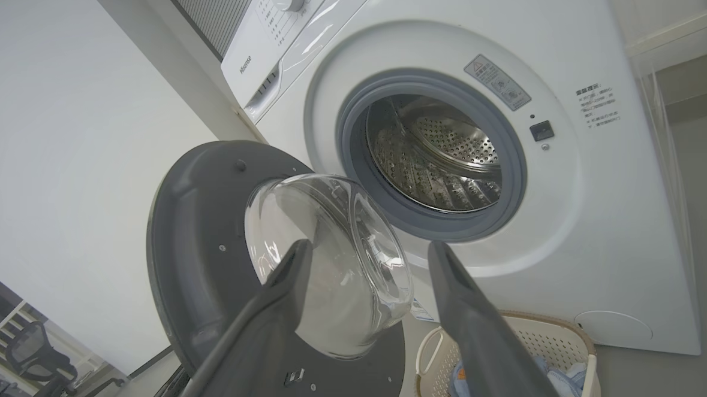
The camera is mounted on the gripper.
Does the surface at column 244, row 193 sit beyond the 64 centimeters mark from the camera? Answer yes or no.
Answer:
No
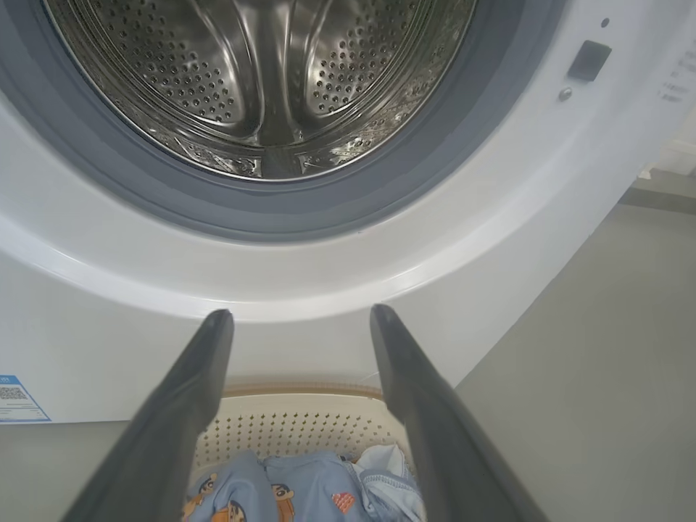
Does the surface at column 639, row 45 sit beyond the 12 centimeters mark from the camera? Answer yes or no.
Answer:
Yes
